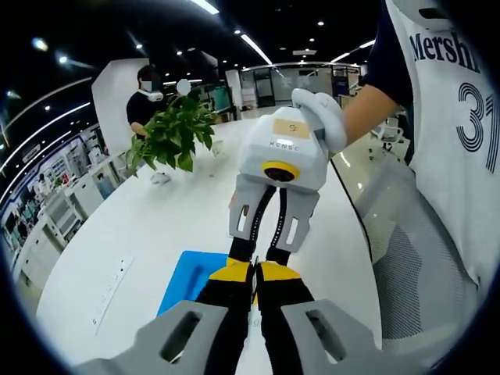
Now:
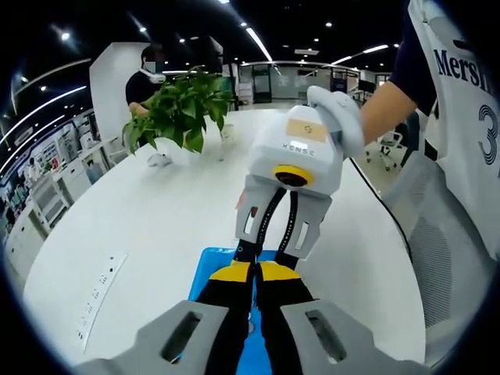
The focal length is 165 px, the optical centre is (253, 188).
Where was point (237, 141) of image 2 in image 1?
[227, 155]
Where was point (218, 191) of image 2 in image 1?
[204, 205]
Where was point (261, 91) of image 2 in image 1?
[264, 94]
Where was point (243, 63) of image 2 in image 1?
[244, 69]
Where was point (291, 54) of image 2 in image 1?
[290, 55]
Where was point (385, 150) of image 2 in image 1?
[387, 146]
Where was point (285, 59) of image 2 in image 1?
[285, 61]
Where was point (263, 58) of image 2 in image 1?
[263, 62]
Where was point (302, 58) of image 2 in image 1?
[301, 59]
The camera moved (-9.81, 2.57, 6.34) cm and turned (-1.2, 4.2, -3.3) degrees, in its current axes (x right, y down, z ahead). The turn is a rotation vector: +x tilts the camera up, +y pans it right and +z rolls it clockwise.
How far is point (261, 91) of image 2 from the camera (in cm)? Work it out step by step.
In image 1: (264, 94)
Lens distortion: too large to triangulate
Depth by eye ≈ 561.6 cm
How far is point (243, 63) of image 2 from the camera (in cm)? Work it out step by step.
In image 1: (244, 69)
Lens distortion: too large to triangulate
Depth by eye ≈ 508.0 cm
